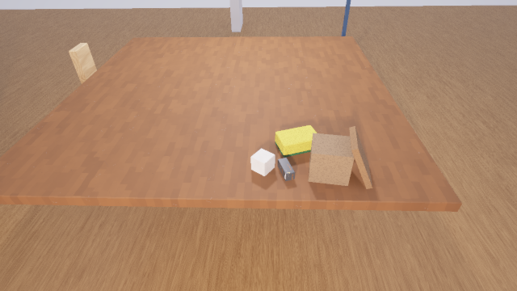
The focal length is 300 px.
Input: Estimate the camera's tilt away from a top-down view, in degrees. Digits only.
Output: 53
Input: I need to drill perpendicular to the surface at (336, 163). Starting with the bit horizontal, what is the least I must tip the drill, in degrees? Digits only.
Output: 0
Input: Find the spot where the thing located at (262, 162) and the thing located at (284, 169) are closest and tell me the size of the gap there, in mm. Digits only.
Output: 8
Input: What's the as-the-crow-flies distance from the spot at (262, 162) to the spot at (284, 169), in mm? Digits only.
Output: 56
